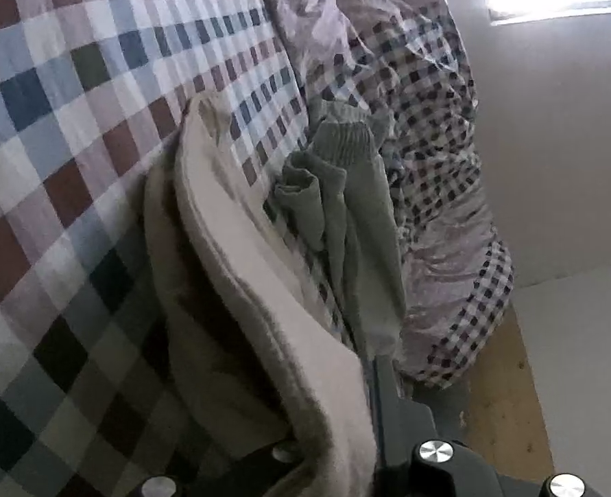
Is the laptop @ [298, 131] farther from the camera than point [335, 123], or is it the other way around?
not in view
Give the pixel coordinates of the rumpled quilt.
[401, 44]
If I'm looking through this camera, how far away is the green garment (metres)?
0.528 m
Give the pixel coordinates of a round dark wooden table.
round dark wooden table not found
